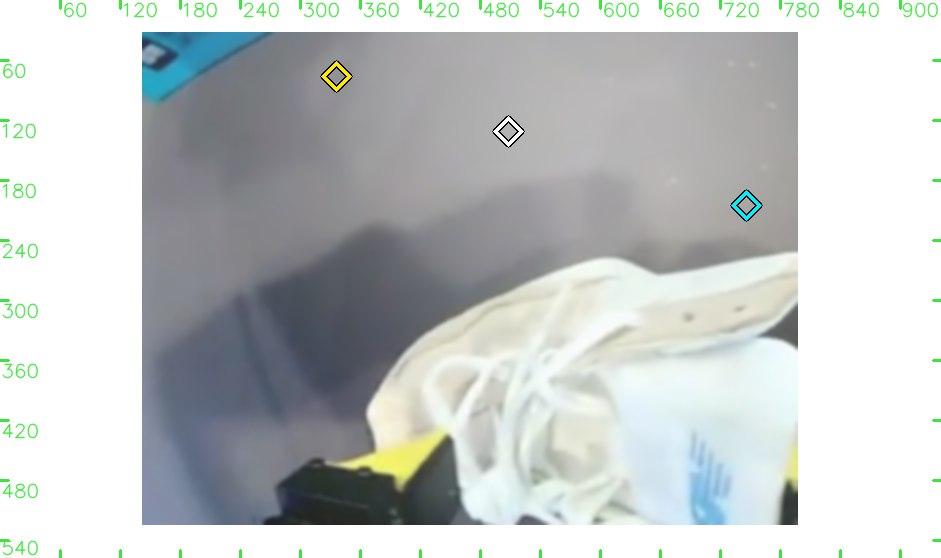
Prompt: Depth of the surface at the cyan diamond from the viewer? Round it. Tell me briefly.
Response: About 19 centimeters from the camera.

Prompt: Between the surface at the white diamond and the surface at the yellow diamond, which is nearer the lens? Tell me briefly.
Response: It's the surface at the white diamond.

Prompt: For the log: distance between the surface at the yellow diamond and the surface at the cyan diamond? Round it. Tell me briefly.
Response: I get 29 centimeters.

